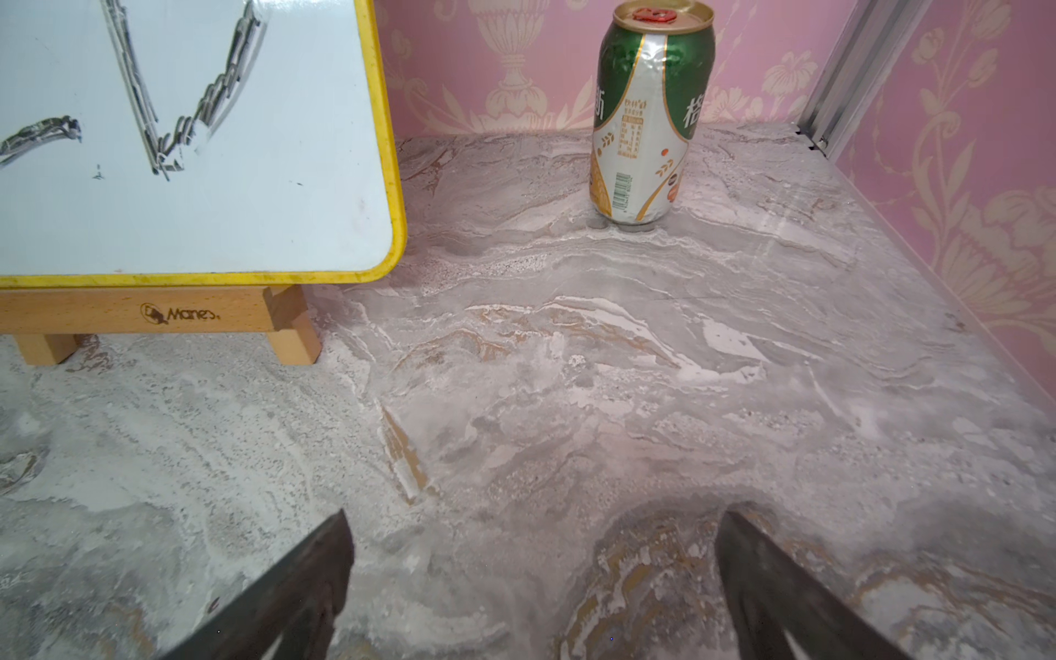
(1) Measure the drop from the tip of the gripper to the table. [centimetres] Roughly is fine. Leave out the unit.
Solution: 7
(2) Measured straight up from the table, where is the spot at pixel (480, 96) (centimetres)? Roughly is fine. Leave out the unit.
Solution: 2
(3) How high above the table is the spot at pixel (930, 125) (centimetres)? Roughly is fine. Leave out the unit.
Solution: 2
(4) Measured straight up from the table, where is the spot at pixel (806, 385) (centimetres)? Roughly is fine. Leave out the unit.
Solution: 0
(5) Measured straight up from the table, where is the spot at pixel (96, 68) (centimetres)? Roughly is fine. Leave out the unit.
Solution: 13
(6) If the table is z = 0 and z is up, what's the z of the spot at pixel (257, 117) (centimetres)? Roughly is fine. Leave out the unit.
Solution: 11
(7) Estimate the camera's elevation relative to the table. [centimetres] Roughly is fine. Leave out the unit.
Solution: 18
